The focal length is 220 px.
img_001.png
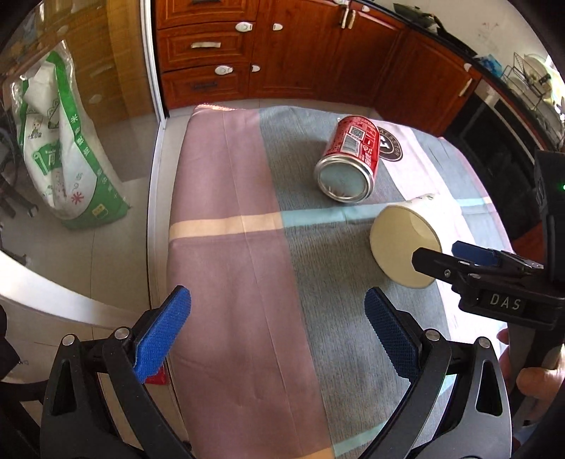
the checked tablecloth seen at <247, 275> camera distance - 0.16 metres
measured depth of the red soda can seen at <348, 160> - 0.16 metres
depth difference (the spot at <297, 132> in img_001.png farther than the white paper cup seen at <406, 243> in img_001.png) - 0.10 metres
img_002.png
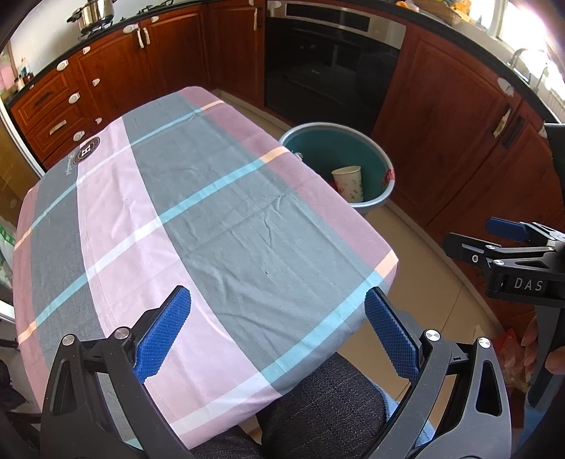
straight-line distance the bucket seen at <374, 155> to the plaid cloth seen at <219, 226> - 0.36 metres
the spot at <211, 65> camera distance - 1.04 metres
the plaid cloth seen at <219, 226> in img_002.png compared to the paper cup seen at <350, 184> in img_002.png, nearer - the plaid cloth
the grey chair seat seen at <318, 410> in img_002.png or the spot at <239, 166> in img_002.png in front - the grey chair seat seen at <318, 410> in img_002.png
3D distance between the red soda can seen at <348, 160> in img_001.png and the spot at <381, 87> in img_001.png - 1.30 metres
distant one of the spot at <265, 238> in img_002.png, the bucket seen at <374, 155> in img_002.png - the bucket seen at <374, 155> in img_002.png
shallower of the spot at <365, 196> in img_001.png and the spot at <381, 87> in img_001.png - the spot at <365, 196> in img_001.png
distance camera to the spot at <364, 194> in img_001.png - 0.18 metres
